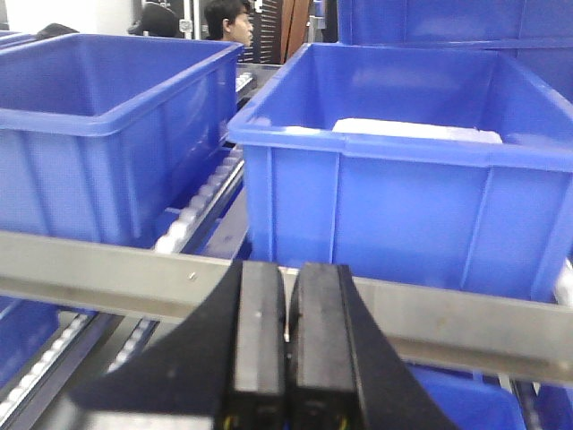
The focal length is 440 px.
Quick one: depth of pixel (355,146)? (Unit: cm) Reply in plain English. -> The camera sees pixel (355,146) at a depth of 39.3 centimeters.
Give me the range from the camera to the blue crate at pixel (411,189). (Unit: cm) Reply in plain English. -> From the viewpoint of this photo, the blue crate at pixel (411,189) is 42.0 centimeters away.
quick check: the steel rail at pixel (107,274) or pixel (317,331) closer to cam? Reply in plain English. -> Comparing how far the steel rail at pixel (107,274) and pixel (317,331) are from the camera, the nearer is pixel (317,331).
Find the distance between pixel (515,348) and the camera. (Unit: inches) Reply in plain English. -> In this image, the depth of pixel (515,348) is roughly 17.3 inches.
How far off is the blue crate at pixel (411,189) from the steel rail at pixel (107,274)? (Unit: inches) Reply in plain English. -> The distance separating the steel rail at pixel (107,274) and the blue crate at pixel (411,189) is roughly 13.6 inches.
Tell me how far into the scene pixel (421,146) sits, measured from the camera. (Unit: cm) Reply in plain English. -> Pixel (421,146) has a depth from the camera of 38.1 centimeters.
